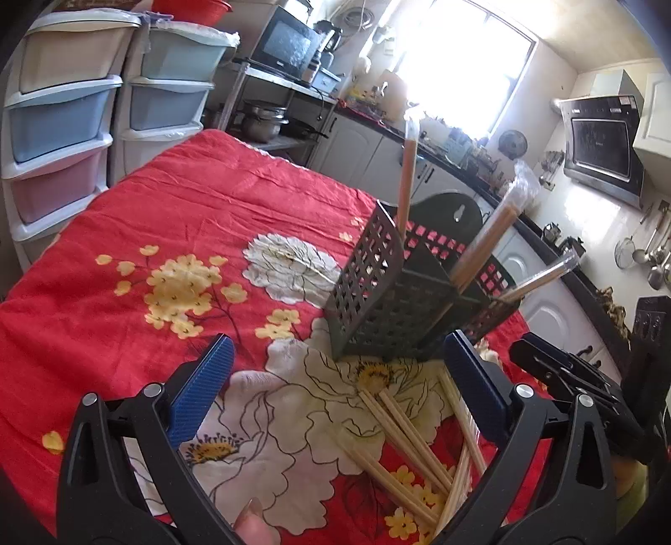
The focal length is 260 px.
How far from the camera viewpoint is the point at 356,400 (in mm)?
185

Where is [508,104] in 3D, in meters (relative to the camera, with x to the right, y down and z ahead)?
(1.641, -1.546, 1.668)

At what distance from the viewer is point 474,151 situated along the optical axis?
192.5 centimetres

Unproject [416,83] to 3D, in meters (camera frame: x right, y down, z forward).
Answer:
(0.767, -1.736, 1.900)

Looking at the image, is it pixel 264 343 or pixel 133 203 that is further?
pixel 133 203

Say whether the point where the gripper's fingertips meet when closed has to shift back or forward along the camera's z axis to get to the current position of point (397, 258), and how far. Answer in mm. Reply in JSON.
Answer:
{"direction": "forward", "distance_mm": 34}

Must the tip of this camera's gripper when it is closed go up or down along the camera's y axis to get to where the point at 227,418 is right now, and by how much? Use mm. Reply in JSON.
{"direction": "down", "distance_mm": 61}

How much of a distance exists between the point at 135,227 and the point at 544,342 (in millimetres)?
415

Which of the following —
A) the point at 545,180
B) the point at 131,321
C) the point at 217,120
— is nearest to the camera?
the point at 131,321

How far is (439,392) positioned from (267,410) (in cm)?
16.8

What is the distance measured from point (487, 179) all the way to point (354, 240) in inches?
86.43

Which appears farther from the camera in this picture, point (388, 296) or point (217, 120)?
point (217, 120)

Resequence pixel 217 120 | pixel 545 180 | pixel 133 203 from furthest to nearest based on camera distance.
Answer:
pixel 545 180 > pixel 217 120 > pixel 133 203

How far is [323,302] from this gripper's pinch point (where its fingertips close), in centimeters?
13.2

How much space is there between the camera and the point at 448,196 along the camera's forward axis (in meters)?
0.21

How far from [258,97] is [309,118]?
19.40 inches

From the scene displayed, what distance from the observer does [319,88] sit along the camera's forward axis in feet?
4.58

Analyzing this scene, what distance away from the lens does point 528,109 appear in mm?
1599

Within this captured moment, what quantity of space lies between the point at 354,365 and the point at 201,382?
15.4 centimetres

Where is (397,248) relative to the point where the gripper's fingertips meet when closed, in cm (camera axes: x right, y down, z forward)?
(4.1, -4.7, 3.6)

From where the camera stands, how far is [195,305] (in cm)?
19.3

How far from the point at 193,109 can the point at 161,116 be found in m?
0.13

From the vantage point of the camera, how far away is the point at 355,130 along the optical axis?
171.8 cm

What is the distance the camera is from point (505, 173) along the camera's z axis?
1.90m

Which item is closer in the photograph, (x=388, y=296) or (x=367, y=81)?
(x=388, y=296)

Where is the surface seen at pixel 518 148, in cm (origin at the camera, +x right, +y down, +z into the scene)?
(171.8, -111.1, 177.9)

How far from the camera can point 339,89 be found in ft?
5.95
